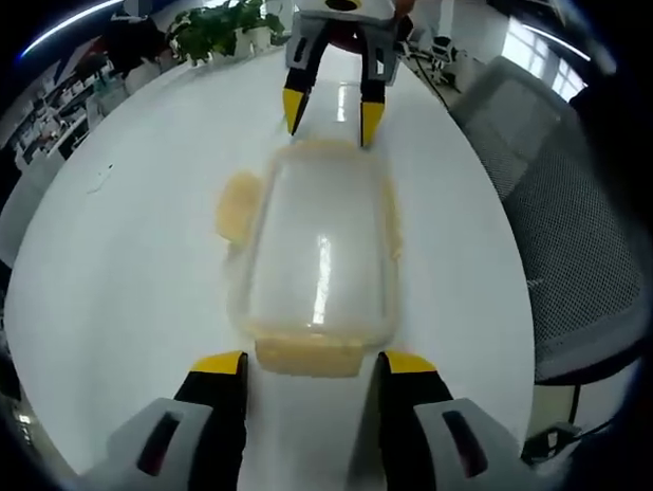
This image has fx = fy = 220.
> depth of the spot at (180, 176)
7.9 in
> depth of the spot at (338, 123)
9.6 in
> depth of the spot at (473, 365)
4.4 in
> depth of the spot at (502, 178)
8.9 in
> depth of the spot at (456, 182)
7.8 in
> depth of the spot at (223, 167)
8.0 in
